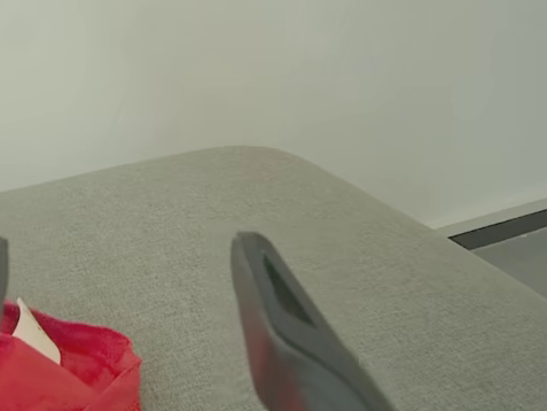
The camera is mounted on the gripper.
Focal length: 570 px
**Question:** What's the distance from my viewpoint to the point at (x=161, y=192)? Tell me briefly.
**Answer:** Maybe 45.7 cm.

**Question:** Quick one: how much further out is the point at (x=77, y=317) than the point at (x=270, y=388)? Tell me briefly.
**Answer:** 20.9 cm behind.

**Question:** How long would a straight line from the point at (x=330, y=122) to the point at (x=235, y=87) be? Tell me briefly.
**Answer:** Around 15.6 cm.

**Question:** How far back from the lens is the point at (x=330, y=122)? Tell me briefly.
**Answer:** I'd say 82.0 cm.

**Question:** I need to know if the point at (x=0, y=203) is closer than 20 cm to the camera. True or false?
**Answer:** false

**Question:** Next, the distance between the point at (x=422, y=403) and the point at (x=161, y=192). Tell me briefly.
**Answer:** Somewhere around 26.3 cm.

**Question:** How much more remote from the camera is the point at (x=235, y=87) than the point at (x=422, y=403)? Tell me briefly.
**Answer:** 45.9 cm.

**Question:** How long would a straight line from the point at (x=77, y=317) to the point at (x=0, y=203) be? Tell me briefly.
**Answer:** About 19.1 cm, straight-line.

